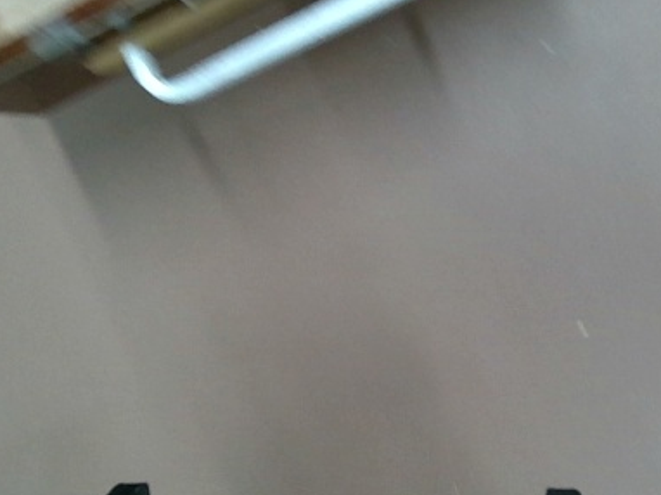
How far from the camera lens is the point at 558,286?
1.442 ft

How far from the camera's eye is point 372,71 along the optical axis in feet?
1.480

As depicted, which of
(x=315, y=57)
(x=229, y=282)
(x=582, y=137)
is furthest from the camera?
(x=229, y=282)

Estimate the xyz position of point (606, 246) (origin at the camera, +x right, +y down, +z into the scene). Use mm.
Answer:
(184, -1, 430)

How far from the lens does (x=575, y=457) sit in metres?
0.449

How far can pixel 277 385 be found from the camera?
48.8cm

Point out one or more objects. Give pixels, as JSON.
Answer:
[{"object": "handle", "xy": [307, 14]}]

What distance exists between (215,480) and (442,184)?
0.905ft

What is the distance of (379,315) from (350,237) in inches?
2.29

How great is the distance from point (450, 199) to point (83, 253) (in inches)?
10.63

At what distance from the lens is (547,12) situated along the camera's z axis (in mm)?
424

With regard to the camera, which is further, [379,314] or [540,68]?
[379,314]

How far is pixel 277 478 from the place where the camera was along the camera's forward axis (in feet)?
1.628

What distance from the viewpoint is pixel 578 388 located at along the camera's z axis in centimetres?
44.4

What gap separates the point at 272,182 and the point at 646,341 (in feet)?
0.912

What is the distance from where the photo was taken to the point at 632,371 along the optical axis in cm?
43.5

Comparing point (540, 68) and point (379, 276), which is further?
point (379, 276)

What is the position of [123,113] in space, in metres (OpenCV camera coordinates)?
(-0.145, -0.095, 0.491)
